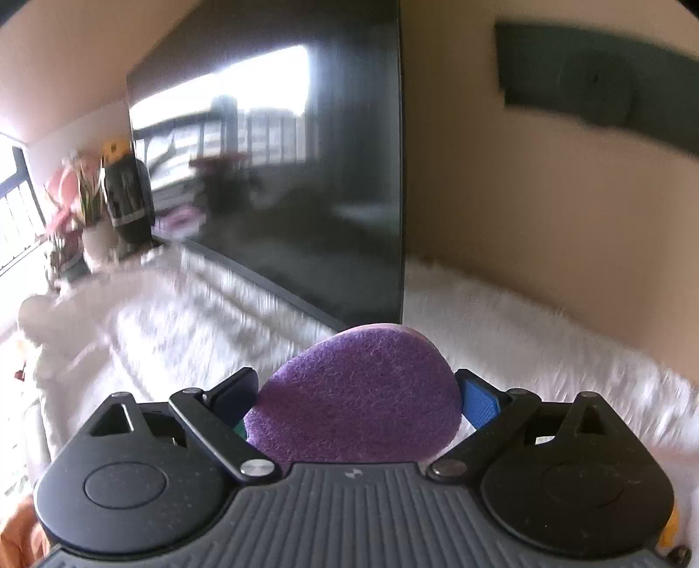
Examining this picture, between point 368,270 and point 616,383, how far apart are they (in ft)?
0.923

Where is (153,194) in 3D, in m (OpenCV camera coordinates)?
(-0.440, -0.215, 0.582)

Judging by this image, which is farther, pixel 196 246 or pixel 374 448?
pixel 196 246

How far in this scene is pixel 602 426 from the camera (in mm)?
65

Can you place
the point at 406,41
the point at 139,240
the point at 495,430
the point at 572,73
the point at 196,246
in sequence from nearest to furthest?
1. the point at 495,430
2. the point at 572,73
3. the point at 406,41
4. the point at 196,246
5. the point at 139,240

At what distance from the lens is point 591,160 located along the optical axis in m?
0.212

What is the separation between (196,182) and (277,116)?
0.764ft

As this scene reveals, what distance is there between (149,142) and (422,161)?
525 mm

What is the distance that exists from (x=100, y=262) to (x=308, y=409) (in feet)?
3.093

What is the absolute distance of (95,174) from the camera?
76.1 cm

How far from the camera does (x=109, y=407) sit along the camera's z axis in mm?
68

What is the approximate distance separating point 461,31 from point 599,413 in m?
0.316

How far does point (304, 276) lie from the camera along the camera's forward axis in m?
0.339

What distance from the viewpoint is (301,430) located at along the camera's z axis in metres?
0.107

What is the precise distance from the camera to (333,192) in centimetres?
25.6

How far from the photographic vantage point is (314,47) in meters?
0.196

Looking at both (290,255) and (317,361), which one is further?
(290,255)

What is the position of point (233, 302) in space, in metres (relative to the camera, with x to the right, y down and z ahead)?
(-0.184, 0.012, 0.458)

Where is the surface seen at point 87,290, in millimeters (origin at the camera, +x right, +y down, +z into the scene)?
(-577, -8, 521)

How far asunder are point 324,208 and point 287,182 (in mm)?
52

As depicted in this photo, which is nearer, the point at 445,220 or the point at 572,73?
the point at 572,73

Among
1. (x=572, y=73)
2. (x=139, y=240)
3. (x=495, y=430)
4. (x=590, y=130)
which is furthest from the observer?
(x=139, y=240)

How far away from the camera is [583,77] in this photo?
6.08 inches
